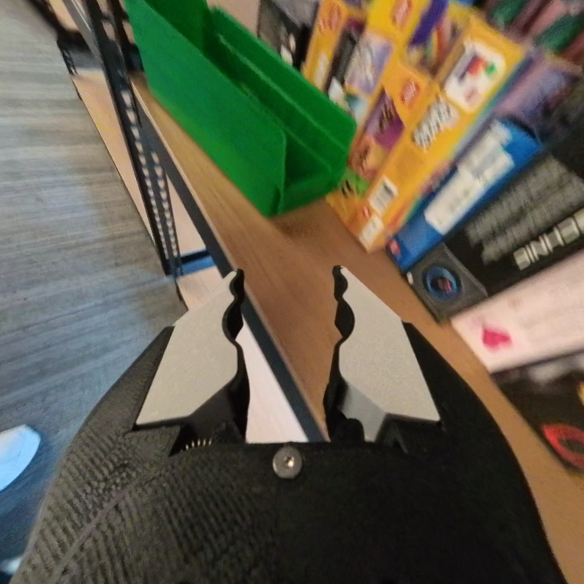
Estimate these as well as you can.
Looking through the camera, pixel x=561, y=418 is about 9 in away.
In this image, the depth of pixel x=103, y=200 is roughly 40 in.
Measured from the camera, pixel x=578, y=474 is 9 in away.
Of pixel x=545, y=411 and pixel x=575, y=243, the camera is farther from pixel x=545, y=411.
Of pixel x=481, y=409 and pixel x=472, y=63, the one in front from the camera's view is pixel x=481, y=409.
